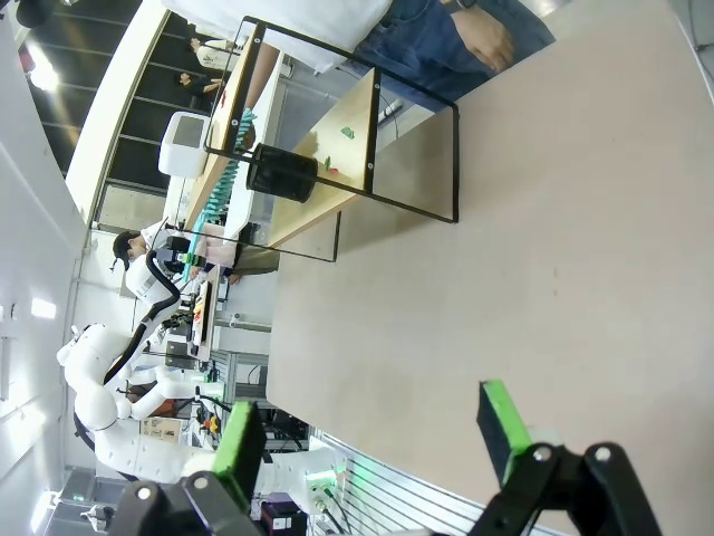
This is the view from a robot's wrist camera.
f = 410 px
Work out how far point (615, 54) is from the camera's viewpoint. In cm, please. Depth: 33.2cm.
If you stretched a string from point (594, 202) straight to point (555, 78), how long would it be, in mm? Somewhere around 171mm.
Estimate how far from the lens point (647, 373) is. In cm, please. Point (647, 373) sits about 27.4cm away.
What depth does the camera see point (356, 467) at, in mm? 948mm, roughly.
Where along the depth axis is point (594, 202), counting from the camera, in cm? Approximately 36.9cm.
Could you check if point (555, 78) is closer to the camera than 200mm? No
